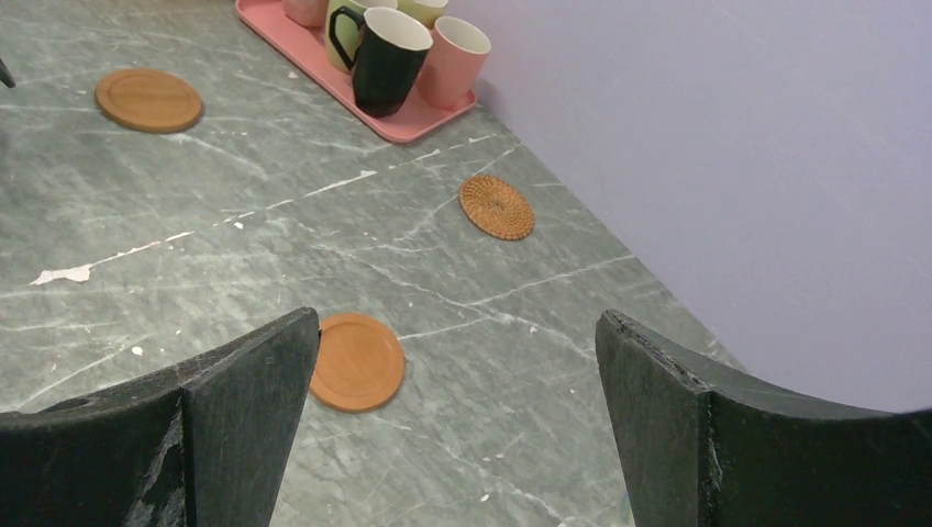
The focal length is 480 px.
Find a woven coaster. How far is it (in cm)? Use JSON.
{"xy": [496, 208], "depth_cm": 61.8}
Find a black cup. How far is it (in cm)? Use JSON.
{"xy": [396, 43], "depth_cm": 55.1}
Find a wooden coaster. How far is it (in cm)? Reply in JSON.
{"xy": [146, 99], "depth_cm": 47.5}
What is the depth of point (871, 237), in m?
0.516
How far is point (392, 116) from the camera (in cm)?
63.7
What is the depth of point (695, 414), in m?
0.082
